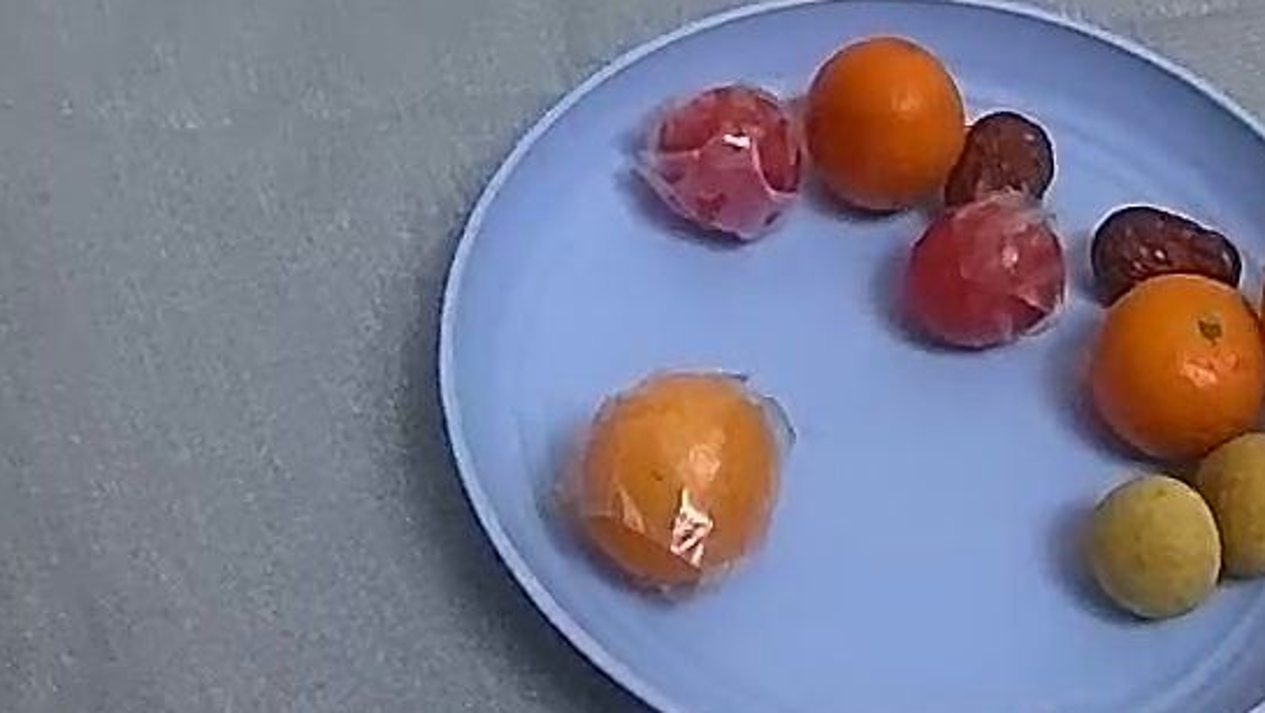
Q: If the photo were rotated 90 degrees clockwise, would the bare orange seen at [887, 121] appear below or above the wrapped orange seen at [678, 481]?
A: below
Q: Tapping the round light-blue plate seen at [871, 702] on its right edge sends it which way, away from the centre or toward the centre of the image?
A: toward the centre
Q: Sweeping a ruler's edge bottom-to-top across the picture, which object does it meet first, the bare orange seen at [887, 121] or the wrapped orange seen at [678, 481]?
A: the wrapped orange
